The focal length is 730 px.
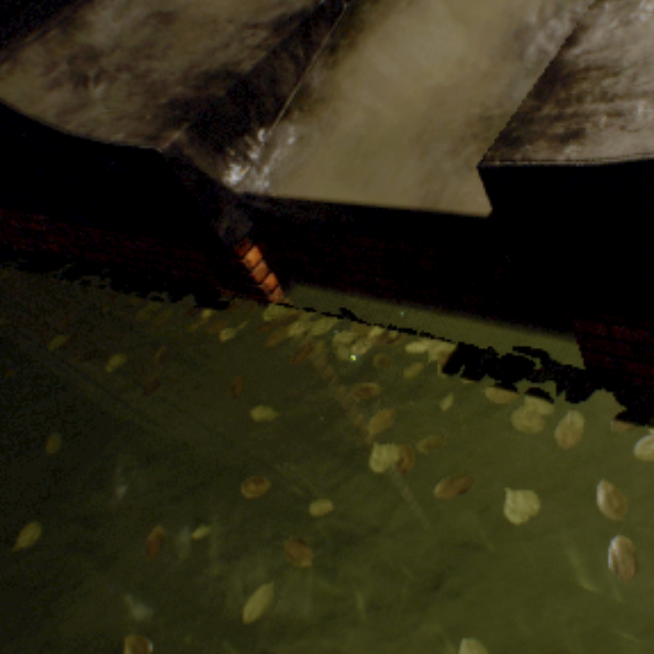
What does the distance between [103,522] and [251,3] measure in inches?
256

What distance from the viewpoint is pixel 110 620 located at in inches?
321

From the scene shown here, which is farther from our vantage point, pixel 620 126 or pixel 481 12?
pixel 481 12

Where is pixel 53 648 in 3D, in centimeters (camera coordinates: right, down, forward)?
(-277, 328, 832)

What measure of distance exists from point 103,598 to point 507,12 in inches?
292

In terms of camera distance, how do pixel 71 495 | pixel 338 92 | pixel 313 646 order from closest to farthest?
pixel 338 92 → pixel 313 646 → pixel 71 495

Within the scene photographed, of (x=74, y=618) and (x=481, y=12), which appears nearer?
(x=481, y=12)

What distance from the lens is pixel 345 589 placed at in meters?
6.65

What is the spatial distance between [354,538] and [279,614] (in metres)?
1.12

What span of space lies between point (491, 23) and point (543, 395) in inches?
67.7

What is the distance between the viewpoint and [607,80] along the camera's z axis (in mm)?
2176

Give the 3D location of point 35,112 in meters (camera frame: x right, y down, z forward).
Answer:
(-1.46, -1.11, 3.82)

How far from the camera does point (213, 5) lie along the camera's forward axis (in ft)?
13.8

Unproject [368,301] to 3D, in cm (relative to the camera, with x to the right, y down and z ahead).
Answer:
(24, -15, 390)

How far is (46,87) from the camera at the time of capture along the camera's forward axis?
12.9ft

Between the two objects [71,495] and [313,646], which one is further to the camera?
[71,495]

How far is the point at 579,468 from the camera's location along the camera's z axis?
3980 millimetres

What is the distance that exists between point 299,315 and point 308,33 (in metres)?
1.51

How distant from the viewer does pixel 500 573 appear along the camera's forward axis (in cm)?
572

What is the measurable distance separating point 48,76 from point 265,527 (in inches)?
189

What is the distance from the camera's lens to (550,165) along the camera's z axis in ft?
6.64

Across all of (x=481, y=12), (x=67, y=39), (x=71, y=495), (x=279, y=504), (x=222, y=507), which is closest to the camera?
(x=481, y=12)

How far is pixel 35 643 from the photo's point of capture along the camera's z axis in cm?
847
